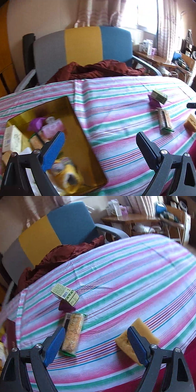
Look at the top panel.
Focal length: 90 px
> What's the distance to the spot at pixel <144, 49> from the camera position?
Around 113.2 cm.
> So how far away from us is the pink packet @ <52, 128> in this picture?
The pink packet @ <52, 128> sits about 22.4 cm away.
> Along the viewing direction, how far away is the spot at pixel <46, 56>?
Looks like 80.7 cm.
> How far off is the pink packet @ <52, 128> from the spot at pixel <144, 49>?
~147.1 cm
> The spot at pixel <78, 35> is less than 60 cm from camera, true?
no
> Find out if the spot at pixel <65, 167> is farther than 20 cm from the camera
no
